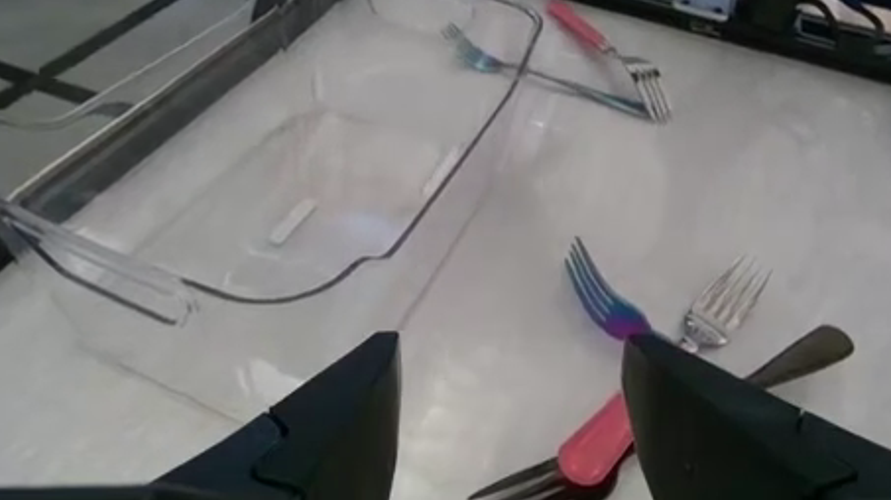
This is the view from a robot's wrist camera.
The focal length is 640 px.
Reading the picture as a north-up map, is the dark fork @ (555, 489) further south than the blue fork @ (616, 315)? Yes.
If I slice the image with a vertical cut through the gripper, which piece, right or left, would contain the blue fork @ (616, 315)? Right.
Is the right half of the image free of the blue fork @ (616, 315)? No.
